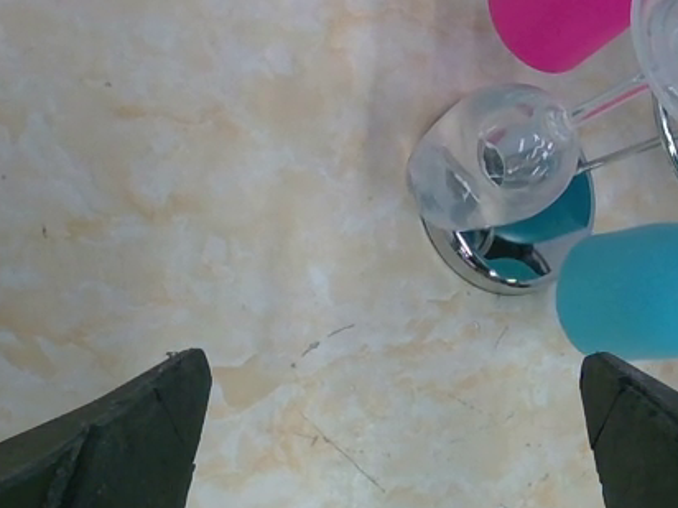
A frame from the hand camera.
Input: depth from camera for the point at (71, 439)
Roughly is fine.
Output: 96 millimetres.
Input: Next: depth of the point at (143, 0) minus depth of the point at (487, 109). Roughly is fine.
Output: 90 millimetres.
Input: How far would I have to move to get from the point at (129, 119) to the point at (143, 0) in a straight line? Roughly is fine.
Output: 74 millimetres.
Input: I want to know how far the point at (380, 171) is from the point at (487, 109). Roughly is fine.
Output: 137 millimetres.
